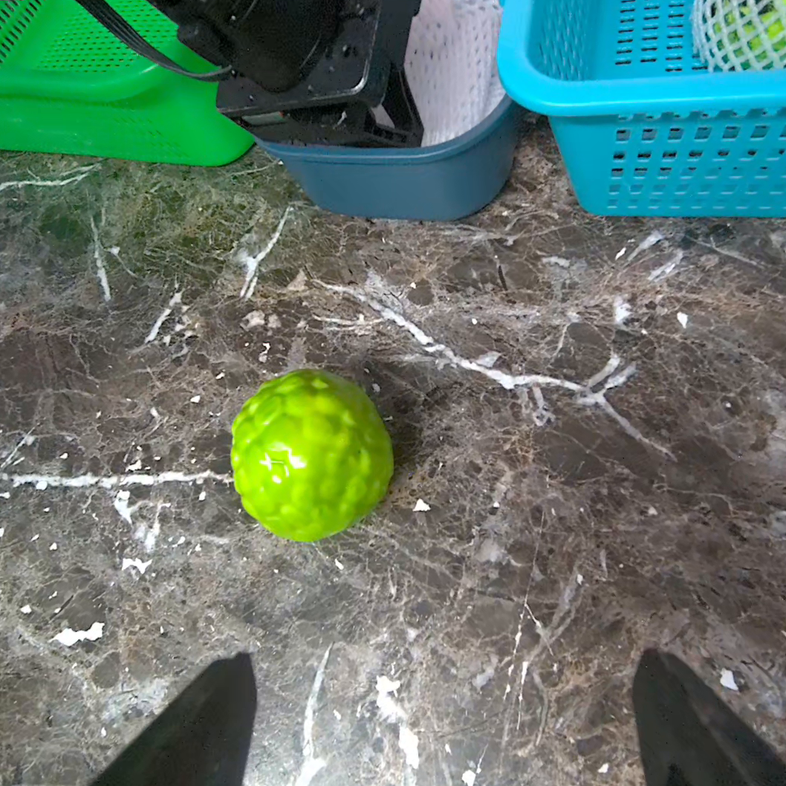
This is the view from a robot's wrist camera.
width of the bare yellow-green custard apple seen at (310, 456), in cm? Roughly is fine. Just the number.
7
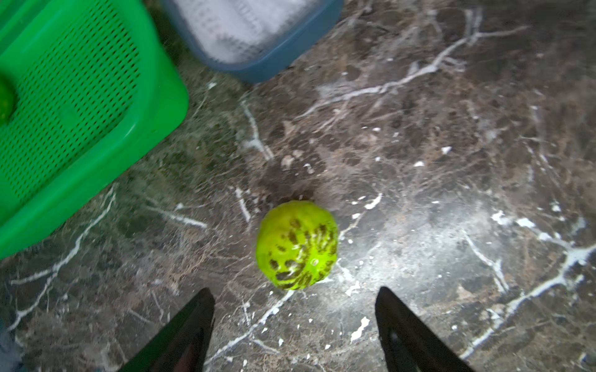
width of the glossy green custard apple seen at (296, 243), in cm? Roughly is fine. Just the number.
7
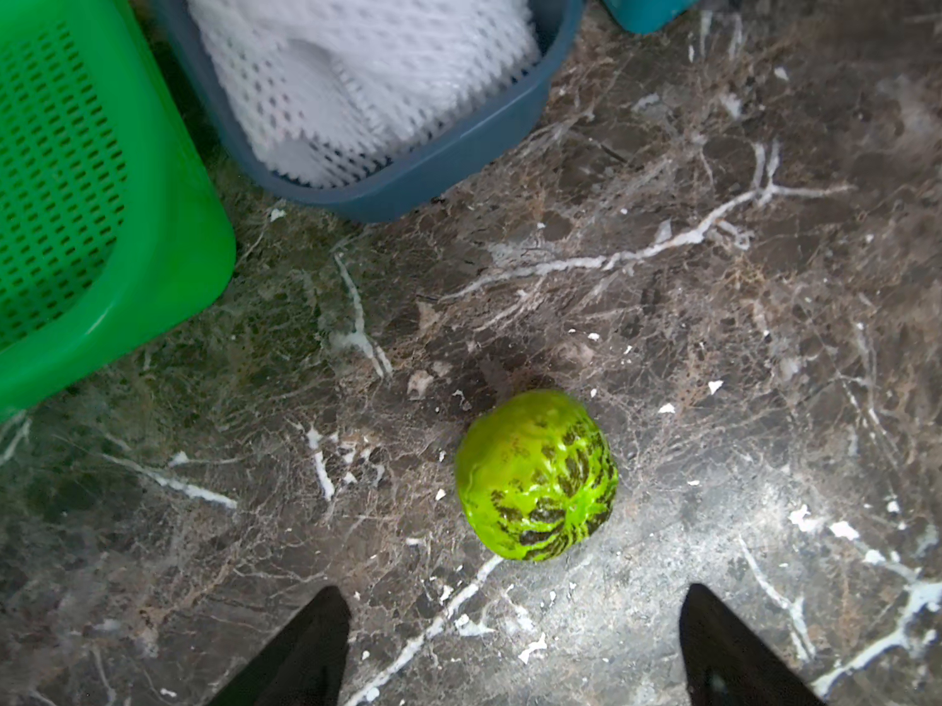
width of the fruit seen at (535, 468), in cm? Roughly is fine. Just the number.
6
